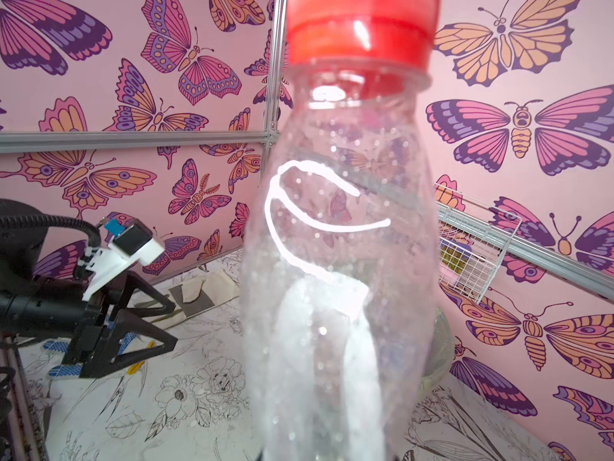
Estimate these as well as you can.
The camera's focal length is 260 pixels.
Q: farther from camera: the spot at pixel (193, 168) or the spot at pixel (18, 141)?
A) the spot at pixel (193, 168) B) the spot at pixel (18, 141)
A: A
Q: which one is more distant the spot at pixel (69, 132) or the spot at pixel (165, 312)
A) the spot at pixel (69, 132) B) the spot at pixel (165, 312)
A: A
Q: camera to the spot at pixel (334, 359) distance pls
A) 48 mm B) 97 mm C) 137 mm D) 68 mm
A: D
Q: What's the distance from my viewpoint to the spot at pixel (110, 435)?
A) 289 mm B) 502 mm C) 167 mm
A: B
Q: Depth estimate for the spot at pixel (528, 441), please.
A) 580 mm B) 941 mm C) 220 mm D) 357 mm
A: A
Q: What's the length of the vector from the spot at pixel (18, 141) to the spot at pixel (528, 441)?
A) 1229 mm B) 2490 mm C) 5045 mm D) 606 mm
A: A
